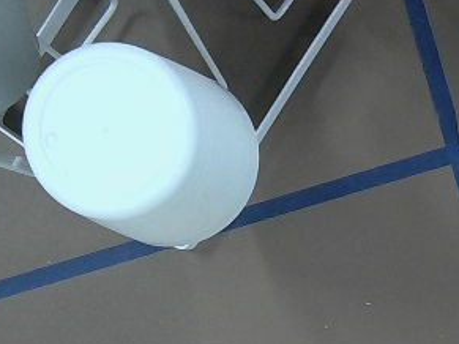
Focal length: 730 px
[request] Determine the length of the white plastic cup near x=138, y=142. Round it.
[reply] Approx. 9 cm.
[request] Let's figure out how wide the white plastic cup near x=138, y=142 is. Round it.
[reply] Approx. 6 cm.
[request] What's the depth of the white plastic cup near x=138, y=142 in this frame? Round it.
[reply] Approx. 24 cm.
